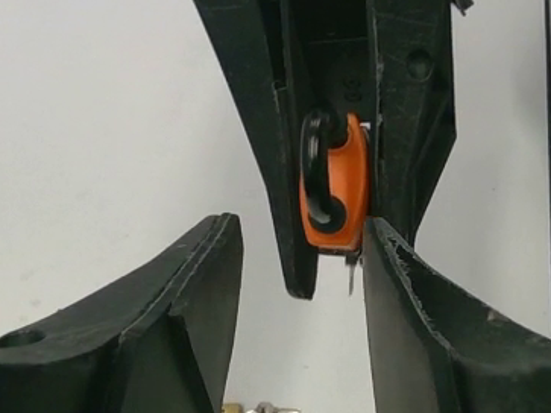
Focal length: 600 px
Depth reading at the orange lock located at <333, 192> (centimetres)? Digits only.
17.5

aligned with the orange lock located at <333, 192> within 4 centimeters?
yes

